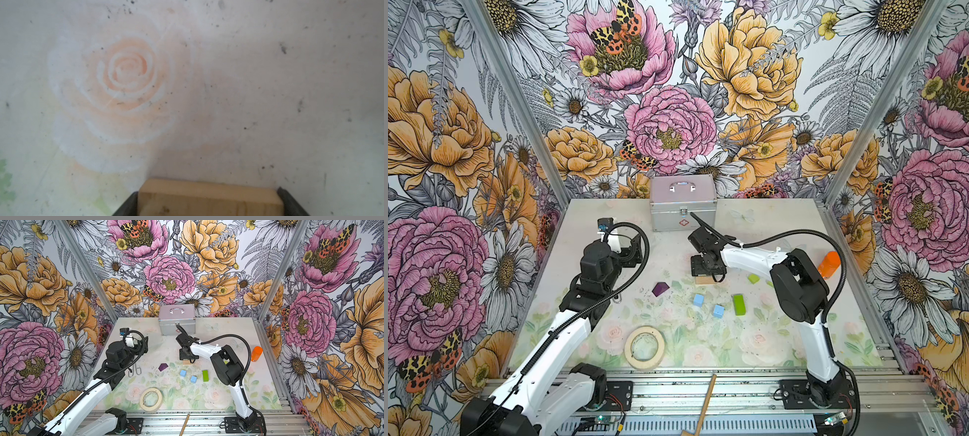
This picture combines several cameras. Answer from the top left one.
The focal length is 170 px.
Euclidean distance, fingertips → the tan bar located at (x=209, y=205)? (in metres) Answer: Around 0.012 metres, I'd say.
